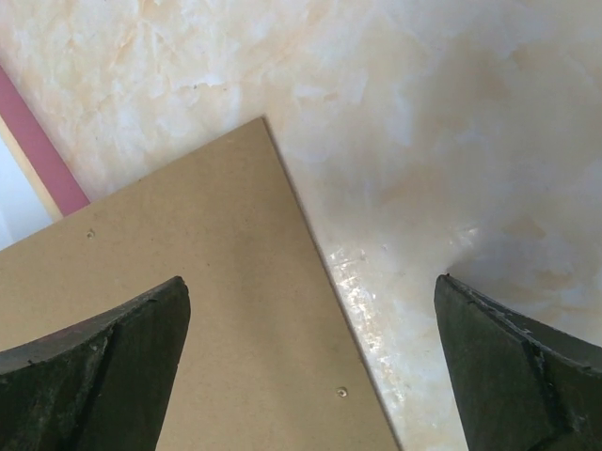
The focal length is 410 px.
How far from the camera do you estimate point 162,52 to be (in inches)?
8.26

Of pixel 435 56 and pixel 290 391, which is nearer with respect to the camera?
pixel 435 56

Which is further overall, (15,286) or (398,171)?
(15,286)

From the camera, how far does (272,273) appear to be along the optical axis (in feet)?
0.583

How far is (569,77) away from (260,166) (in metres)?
0.117

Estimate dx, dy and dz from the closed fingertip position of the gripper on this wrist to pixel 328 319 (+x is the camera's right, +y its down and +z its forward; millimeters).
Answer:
(8, 19, 25)

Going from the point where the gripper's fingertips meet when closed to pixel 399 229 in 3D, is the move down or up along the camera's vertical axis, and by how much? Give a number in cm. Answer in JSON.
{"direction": "up", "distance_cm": 2.0}

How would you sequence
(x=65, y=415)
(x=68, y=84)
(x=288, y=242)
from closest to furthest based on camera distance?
(x=65, y=415), (x=288, y=242), (x=68, y=84)

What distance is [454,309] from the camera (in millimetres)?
125

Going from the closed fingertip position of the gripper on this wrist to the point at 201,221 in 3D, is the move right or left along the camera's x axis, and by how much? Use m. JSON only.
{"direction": "left", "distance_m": 0.049}

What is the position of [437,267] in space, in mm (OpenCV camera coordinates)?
(51, 15, 147)

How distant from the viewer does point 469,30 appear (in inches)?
4.90

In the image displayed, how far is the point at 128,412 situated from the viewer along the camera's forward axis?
101mm

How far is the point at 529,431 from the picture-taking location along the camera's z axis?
8.0 cm

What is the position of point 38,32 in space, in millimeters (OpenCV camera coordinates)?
(-173, -127, 276)

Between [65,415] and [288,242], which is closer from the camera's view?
[65,415]

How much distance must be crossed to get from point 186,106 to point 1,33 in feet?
0.663

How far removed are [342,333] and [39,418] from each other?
121mm

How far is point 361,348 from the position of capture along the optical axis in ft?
0.577

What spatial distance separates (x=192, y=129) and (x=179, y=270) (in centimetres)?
7.2

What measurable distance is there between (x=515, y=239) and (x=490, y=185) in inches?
0.76

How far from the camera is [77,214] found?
8.11 inches

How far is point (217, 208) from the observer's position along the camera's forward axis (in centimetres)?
18.3

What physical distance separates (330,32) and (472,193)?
8.0 centimetres

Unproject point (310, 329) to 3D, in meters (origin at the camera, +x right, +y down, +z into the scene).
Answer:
(0.005, 0.045, 0.175)

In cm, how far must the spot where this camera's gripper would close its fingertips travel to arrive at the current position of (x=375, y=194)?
4.2

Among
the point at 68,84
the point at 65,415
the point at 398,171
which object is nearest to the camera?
the point at 65,415
